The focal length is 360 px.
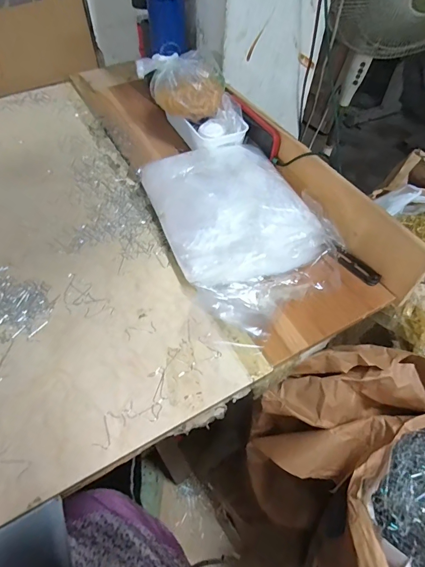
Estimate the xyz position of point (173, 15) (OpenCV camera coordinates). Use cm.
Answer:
(-6.7, -45.1, 61.2)

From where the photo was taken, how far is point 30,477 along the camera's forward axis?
1.129ft

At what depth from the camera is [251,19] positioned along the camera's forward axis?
59.4cm

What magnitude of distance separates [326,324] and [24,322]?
0.37m

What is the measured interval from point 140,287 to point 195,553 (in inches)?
30.37

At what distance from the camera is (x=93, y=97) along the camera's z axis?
2.466ft

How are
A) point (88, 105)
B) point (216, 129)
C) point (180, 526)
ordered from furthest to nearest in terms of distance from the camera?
1. point (180, 526)
2. point (88, 105)
3. point (216, 129)

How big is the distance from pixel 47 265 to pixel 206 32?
0.48m

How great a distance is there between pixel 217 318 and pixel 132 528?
326 millimetres

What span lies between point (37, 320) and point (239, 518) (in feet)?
2.23

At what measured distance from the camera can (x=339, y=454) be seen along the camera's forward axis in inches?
17.86

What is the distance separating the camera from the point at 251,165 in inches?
21.33

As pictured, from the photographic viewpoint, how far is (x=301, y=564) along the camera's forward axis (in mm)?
737

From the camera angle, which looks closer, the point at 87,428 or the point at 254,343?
the point at 87,428

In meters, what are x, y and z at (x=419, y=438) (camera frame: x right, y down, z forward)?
(0.273, 0.205, 0.480)

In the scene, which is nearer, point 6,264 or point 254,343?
point 254,343

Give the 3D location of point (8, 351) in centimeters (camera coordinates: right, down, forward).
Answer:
(-23.7, 7.9, 42.1)

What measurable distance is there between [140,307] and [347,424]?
0.29 metres

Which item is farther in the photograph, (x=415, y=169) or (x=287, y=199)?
(x=415, y=169)

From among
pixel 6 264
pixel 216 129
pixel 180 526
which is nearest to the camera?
pixel 6 264

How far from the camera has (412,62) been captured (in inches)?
78.05

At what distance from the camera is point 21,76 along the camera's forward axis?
77.0 centimetres

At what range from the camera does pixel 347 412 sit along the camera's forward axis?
45.5 centimetres
